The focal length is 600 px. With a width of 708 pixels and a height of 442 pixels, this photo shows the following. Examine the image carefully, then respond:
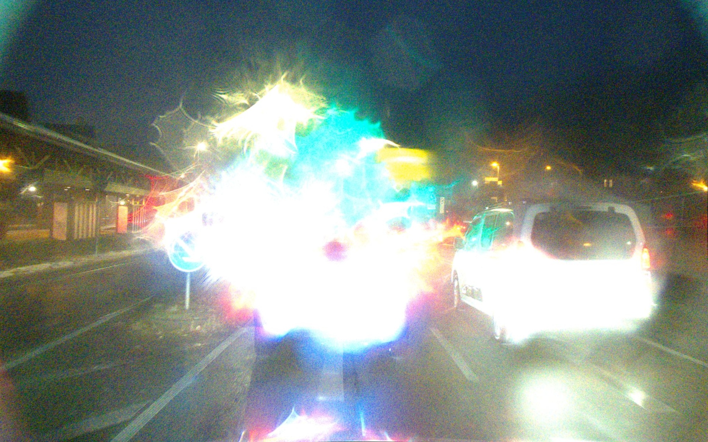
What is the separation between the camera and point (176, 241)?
29.0ft

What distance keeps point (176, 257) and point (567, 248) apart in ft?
18.0

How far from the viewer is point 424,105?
43.0 m

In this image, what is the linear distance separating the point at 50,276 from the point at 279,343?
11.7 metres

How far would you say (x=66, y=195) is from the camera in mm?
26732

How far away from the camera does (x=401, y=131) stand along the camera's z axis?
43285 millimetres

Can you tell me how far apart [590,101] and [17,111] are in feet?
84.8

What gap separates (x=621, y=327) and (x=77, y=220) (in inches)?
913

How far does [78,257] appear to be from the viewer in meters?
21.9

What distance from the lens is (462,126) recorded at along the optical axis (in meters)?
42.7

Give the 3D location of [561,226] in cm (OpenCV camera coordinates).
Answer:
(236, 10, 700)

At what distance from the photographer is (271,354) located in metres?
6.04

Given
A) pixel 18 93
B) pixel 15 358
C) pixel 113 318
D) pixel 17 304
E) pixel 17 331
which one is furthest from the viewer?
pixel 18 93

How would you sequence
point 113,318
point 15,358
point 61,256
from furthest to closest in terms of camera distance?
1. point 61,256
2. point 113,318
3. point 15,358

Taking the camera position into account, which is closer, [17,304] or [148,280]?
[148,280]

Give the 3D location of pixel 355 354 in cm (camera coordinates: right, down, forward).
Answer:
(-4, 134, 606)

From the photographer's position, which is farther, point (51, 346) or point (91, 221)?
point (91, 221)

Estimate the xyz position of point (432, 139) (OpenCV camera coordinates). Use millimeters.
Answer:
(5307, -5452, 43331)

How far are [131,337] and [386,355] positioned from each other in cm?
391

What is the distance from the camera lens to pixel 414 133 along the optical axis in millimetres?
43360

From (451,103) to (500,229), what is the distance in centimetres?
3536

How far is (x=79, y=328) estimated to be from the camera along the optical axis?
8212mm

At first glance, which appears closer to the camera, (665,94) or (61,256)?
(665,94)
